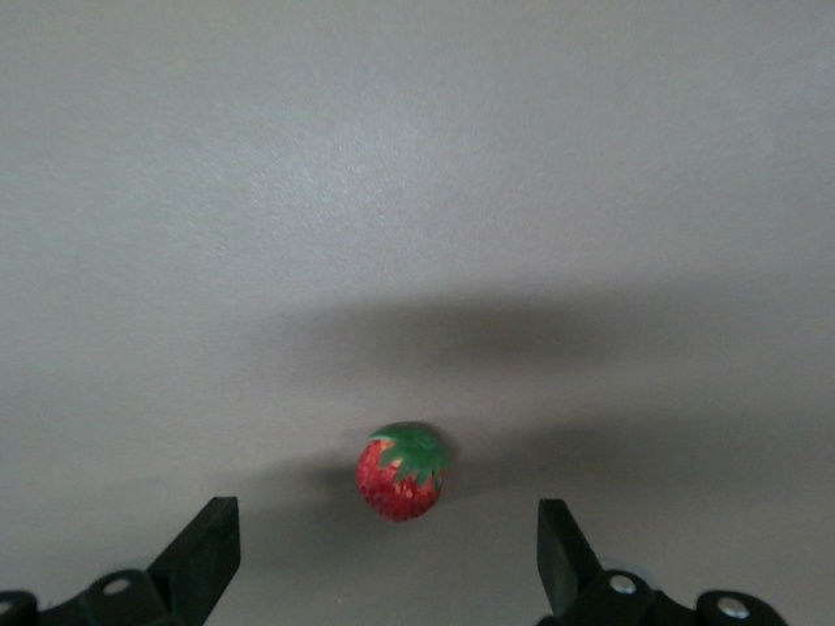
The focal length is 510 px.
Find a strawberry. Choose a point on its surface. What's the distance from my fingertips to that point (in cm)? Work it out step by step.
Where the fingertips would meet: at (389, 509), depth ≈ 16.4 cm
Strawberry: at (401, 468), depth ≈ 17.2 cm
Forward = object depth - fingertip depth = 17.2 - 16.4 = 0.8 cm
Right of the fingertips ≈ 0.3 cm
Down from the fingertips ≈ -1.1 cm
Total distance = √(forward² + right² + down²) = √(0.8² + 0.3² + (-1.1)²) = 1.4 cm
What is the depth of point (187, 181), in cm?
18.2
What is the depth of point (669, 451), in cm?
19.3
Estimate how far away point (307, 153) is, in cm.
18.1
